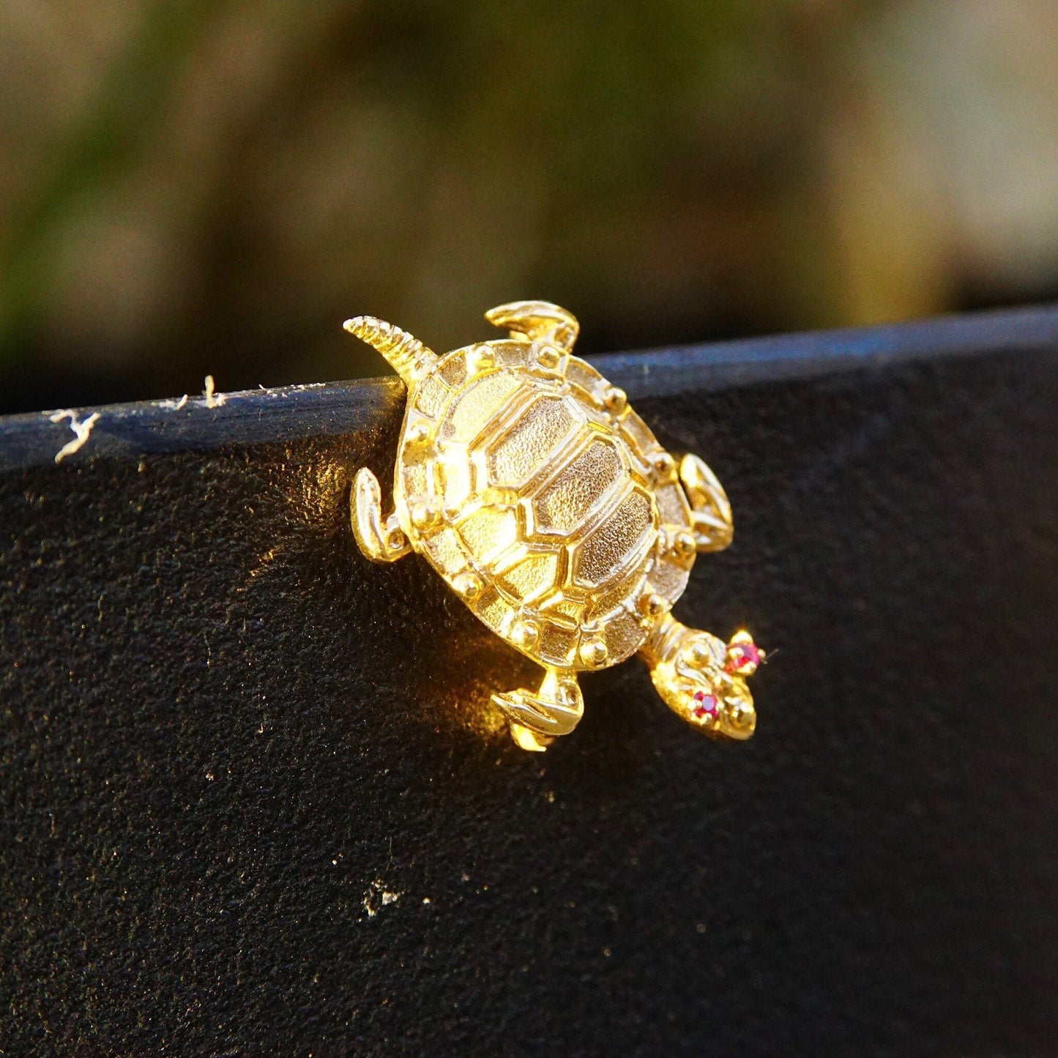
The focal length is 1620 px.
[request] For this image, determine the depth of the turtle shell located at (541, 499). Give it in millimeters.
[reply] Depth: 69 millimeters.
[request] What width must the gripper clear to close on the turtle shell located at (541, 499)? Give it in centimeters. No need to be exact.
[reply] Approximately 1 centimeter.
